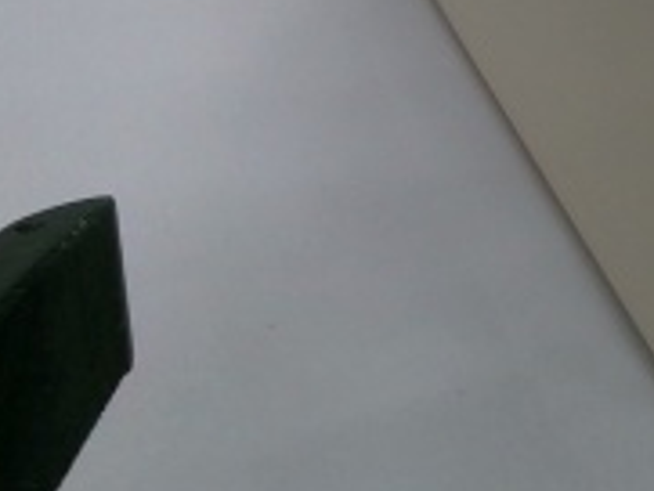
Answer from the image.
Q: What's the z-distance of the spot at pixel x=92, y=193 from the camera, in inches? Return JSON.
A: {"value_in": 8.2}
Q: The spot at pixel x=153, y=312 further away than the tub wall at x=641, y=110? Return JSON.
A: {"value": true}
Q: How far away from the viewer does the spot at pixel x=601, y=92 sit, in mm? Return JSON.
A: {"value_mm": 167}
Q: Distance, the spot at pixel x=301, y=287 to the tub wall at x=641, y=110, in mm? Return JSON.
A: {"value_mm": 87}
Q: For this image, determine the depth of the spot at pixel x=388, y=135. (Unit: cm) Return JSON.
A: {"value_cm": 22.5}
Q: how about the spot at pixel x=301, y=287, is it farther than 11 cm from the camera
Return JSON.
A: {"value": true}
